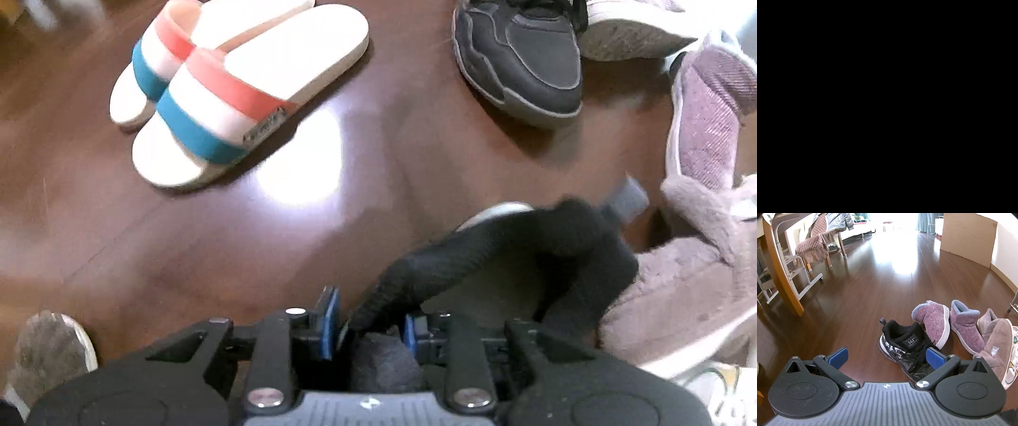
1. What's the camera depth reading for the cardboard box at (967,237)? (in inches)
40.7 in
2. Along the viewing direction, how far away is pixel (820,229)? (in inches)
40.0 in
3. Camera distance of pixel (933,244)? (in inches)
65.6 in
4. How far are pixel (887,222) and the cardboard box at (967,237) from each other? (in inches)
120.1 in
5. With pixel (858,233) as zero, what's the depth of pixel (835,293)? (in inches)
-57.0 in
